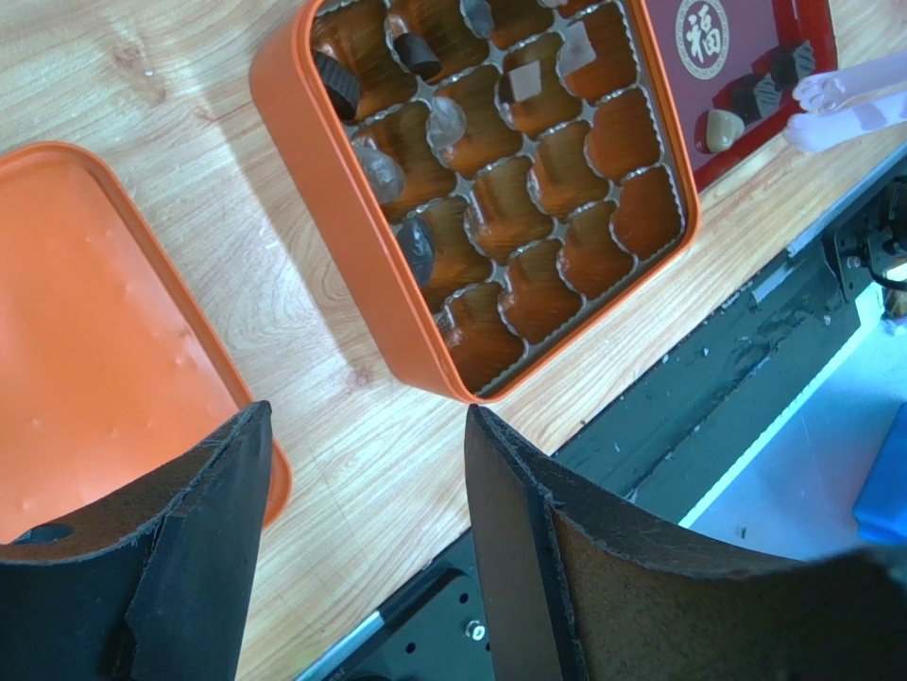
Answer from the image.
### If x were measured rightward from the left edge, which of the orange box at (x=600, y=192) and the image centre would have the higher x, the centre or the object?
the object

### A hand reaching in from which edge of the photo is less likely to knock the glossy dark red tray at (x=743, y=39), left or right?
left

